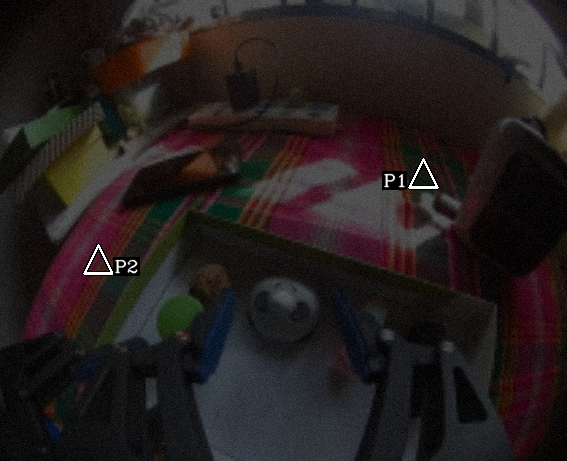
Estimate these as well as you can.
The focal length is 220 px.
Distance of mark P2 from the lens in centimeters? The camera is 18 centimeters from mark P2.
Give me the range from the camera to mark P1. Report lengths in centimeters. Estimated at 23 centimeters.
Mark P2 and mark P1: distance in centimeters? Best guess: 40 centimeters.
